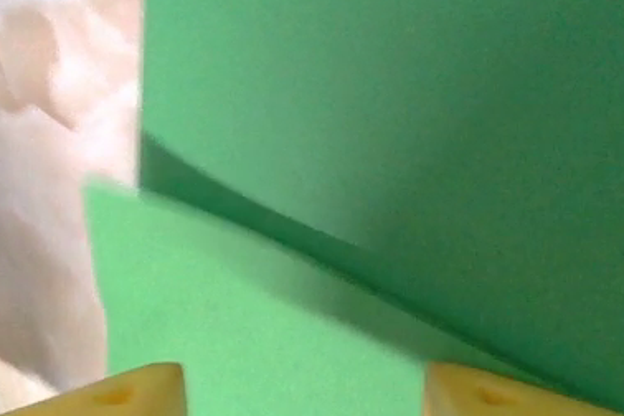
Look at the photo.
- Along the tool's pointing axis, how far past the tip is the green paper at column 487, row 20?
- 0.010 m
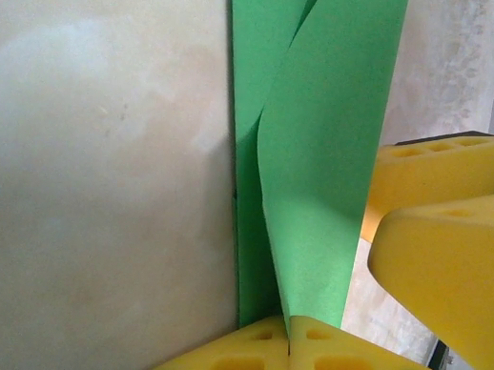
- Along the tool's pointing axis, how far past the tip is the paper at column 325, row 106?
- 0.024 m
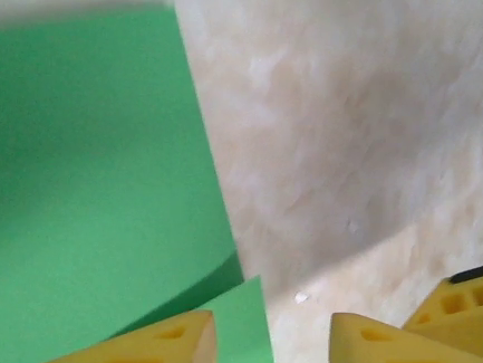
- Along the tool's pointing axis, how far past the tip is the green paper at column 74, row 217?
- 0.042 m
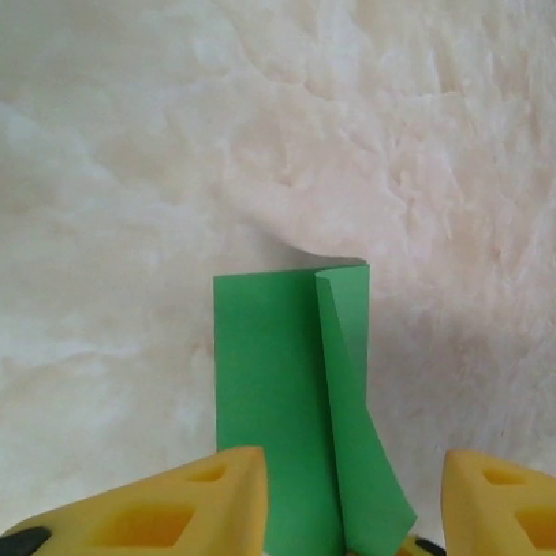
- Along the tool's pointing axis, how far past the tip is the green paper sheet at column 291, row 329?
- 0.134 m
